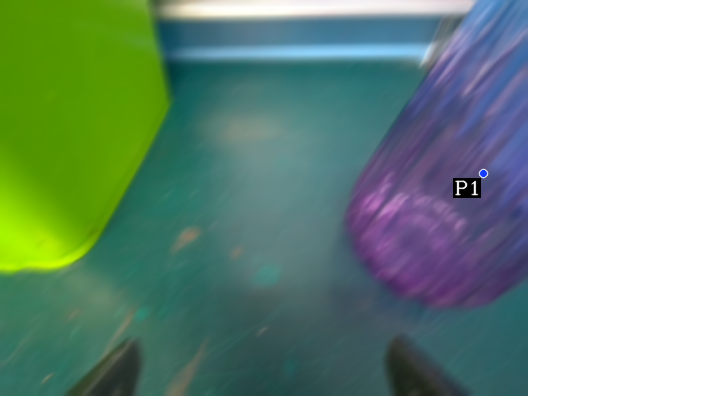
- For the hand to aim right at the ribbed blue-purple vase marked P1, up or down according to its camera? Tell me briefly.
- That's a move up.
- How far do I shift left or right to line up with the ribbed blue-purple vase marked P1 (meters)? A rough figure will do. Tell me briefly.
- For the ribbed blue-purple vase marked P1: 0.09 m to the right.
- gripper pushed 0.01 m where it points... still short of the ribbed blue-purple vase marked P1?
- yes
